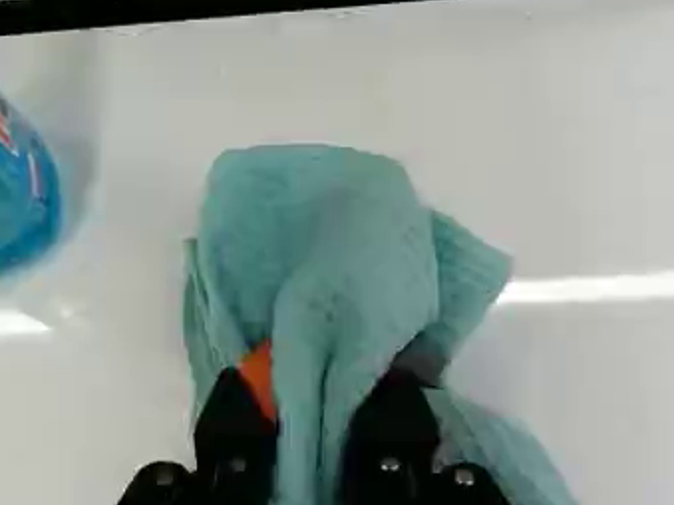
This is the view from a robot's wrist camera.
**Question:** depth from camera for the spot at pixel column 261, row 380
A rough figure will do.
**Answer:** about 0.13 meters

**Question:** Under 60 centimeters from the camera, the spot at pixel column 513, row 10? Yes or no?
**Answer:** yes

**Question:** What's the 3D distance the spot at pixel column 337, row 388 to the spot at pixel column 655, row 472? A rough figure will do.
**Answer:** about 0.16 meters

